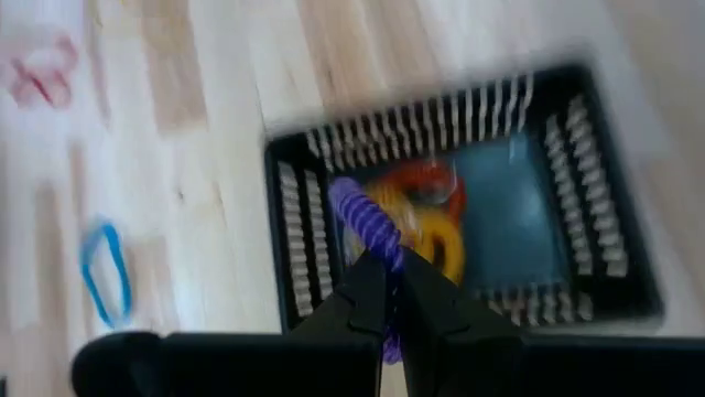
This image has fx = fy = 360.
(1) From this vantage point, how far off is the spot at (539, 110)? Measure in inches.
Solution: 7.1 in
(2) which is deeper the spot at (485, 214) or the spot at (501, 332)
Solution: the spot at (485, 214)
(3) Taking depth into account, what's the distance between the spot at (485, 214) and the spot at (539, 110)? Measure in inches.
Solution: 2.4 in
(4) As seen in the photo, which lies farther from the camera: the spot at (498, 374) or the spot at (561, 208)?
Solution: the spot at (561, 208)
